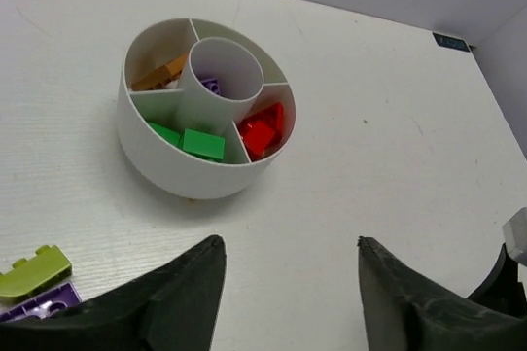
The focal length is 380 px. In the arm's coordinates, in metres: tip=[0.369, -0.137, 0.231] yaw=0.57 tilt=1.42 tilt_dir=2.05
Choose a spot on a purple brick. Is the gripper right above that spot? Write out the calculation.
Purple brick: pixel (61, 298)
Going straight down, the gripper lands at: (169, 333)
Offset right in the image ≈ -0.083 m
Offset up in the image ≈ 0.013 m
Image right, in the arm's axes = (cos(yaw), sin(yaw)) = (cos(0.57), sin(0.57)) = (0.842, 0.540)
Image up, in the arm's axes = (-sin(yaw), cos(yaw)) = (-0.540, 0.842)
Move = offset right × image right + offset up × image up = -0.083 × (0.842, 0.540) + 0.013 × (-0.540, 0.842) = (-0.077, -0.034) m
Goal = tip + move = (0.369, -0.137) + (-0.077, -0.034) = (0.292, -0.171) m
Distance to move = √((-0.077)² + (-0.034)²) = 0.084 m
Lined up (within 0.02 m)? 0.084 ≥ 0.02, so no
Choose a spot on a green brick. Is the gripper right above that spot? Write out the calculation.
Green brick: pixel (204, 145)
Going straight down, the gripper lands at: (169, 333)
Offset right in the image ≈ -0.016 m, after correcting for the viewing angle (in raw pixels, the point is right of the landing spot)
Offset up in the image ≈ 0.124 m
Image right, in the arm's axes = (cos(yaw), sin(yaw)) = (cos(0.57), sin(0.57)) = (0.842, 0.540)
Image up, in the arm's axes = (-sin(yaw), cos(yaw)) = (-0.540, 0.842)
Move = offset right × image right + offset up × image up = -0.016 × (0.842, 0.540) + 0.124 × (-0.540, 0.842) = (-0.080, 0.096) m
Goal = tip + move = (0.369, -0.137) + (-0.080, 0.096) = (0.289, -0.041) m
Distance to move = √((-0.080)² + 0.096²) = 0.125 m
Lined up (within 0.02 m)? 0.125 ≥ 0.02, so no
